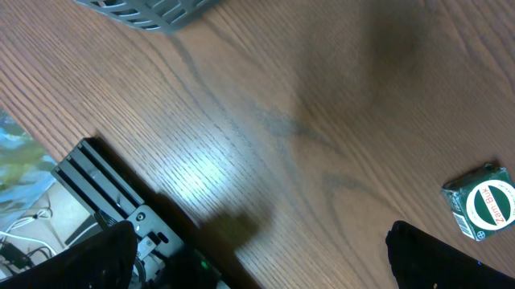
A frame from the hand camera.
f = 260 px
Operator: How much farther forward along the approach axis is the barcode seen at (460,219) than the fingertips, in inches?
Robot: Around 6.3 in to go.
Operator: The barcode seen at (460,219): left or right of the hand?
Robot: Right for the barcode seen at (460,219).
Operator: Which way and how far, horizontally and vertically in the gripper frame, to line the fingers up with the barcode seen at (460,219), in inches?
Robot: You'd move 9.1 in right and 5.4 in down.
